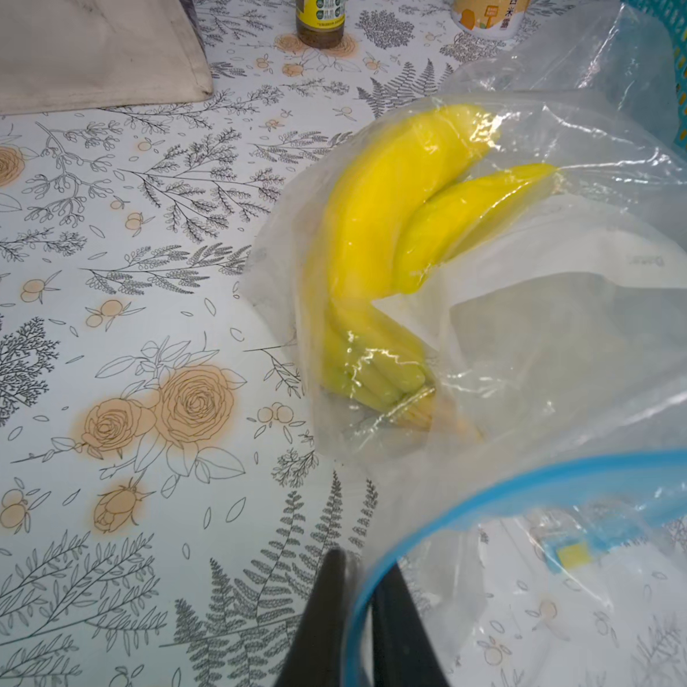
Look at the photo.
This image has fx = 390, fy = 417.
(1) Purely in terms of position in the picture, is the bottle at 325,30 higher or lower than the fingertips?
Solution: Higher
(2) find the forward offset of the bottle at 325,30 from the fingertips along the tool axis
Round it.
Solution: ~14 inches
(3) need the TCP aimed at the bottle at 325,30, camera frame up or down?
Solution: Up
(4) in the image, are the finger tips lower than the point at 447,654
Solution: No
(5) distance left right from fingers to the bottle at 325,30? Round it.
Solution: Left by 1 inch
